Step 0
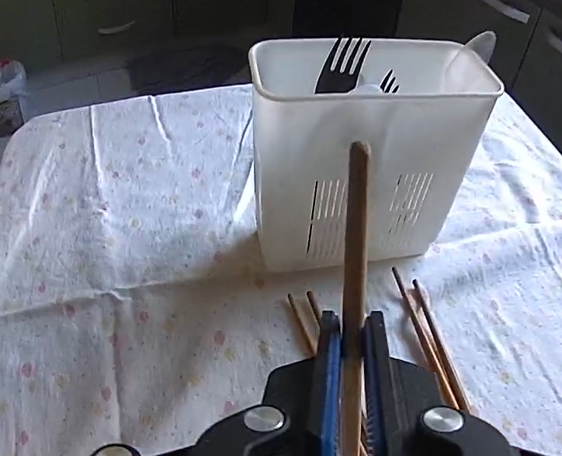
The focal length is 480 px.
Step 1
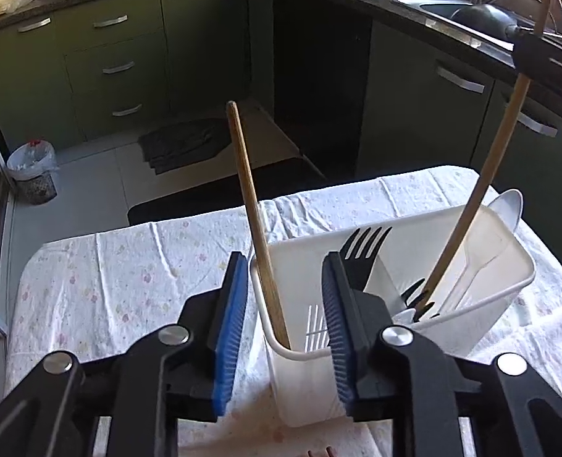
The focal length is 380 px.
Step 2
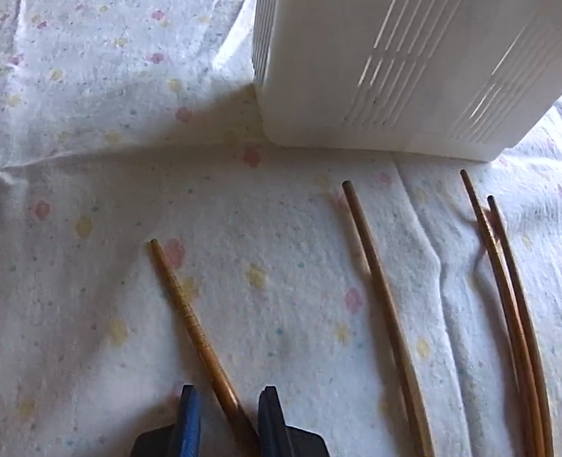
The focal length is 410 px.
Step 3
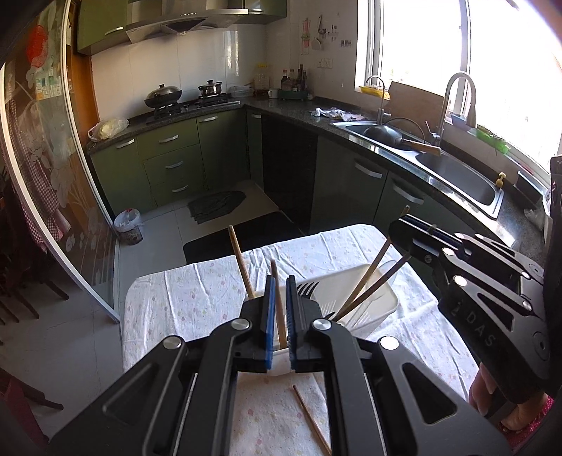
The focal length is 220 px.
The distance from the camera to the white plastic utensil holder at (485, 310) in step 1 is 17.2 cm.
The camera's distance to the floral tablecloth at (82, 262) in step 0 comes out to 35.7 cm.
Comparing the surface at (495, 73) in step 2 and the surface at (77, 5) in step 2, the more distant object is the surface at (77, 5) in step 2.
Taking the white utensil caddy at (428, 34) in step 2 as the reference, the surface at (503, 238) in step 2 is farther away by 5.0 cm.
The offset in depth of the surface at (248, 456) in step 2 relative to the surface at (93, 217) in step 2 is -3.0 cm.
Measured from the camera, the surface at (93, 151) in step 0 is 44.1 cm away.
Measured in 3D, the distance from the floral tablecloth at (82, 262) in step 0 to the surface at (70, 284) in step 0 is 2.2 cm.
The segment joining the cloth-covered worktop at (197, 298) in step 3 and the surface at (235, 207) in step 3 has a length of 145.4 cm.
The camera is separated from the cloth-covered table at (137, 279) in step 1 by 36.5 cm.
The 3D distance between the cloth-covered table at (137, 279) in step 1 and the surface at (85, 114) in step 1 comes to 152.2 cm.
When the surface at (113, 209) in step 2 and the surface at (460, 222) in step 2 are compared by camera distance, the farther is the surface at (460, 222) in step 2.
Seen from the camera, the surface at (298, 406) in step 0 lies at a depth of 8.8 cm.
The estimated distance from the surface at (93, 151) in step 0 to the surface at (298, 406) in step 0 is 41.4 cm.
